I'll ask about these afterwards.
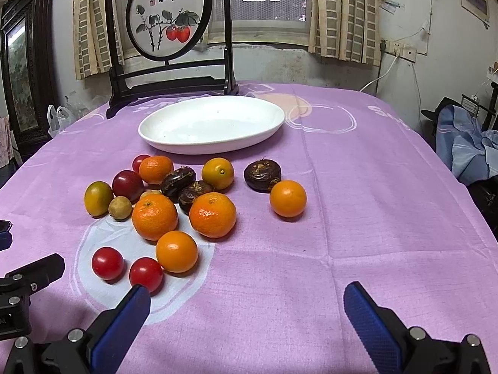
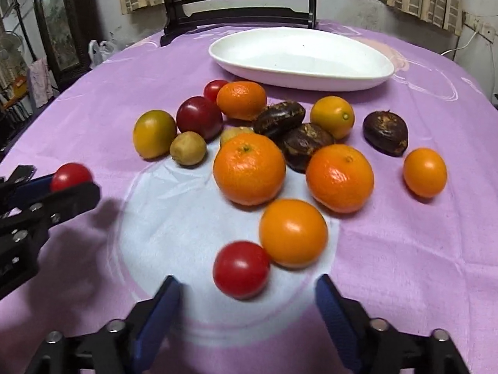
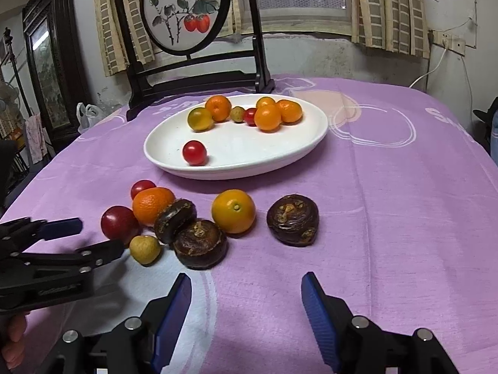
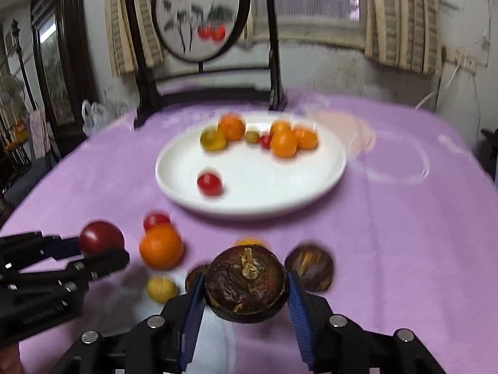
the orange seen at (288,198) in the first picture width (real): 0.037 m
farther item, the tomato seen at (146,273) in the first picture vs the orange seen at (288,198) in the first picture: the orange
